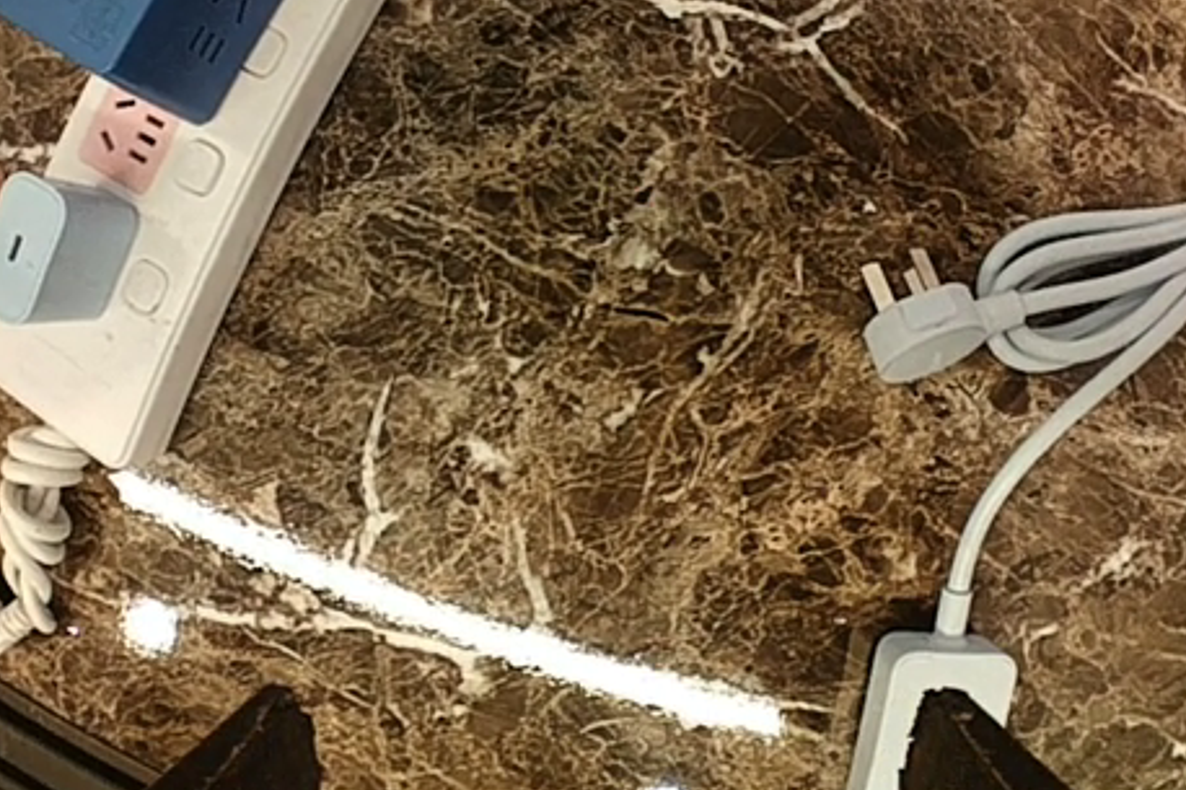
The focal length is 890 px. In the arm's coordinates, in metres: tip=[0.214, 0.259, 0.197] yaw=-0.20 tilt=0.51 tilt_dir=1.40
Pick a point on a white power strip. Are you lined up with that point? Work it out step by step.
White power strip: pixel (107, 382)
Going straight down, the gripper lands at: (624, 490)
Gap right in the picture ≈ -0.166 m
Gap up in the picture ≈ 0.034 m
Picture right, in the arm's axes = (cos(yaw), sin(yaw)) = (cos(-0.20), sin(-0.20)) = (0.980, -0.199)
Picture up, in the arm's axes = (-sin(yaw), cos(yaw)) = (0.199, 0.980)
Move = gap right · picture right + gap up · picture up = -0.166 · (0.980, -0.199) + 0.034 · (0.199, 0.980) = (-0.156, 0.066) m
New position = tip + move = (0.214, 0.259) + (-0.156, 0.066) = (0.058, 0.325) m
Length of the move = √((-0.156)² + 0.066²) = 0.169 m
Lined up (within 0.02 m)? 0.169 ≥ 0.02, so no
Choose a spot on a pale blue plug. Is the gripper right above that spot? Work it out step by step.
Pale blue plug: pixel (55, 244)
Going straight down, the gripper lands at: (624, 490)
Gap right in the picture ≈ -0.158 m
Gap up in the picture ≈ 0.074 m
Picture right, in the arm's axes = (cos(yaw), sin(yaw)) = (cos(-0.20), sin(-0.20)) = (0.980, -0.199)
Picture up, in the arm's axes = (-sin(yaw), cos(yaw)) = (0.199, 0.980)
Move = gap right · picture right + gap up · picture up = -0.158 · (0.980, -0.199) + 0.074 · (0.199, 0.980) = (-0.140, 0.104) m
New position = tip + move = (0.214, 0.259) + (-0.140, 0.104) = (0.074, 0.363) m
Length of the move = √((-0.140)² + 0.104²) = 0.174 m
Lined up (within 0.02 m)? 0.174 ≥ 0.02, so no
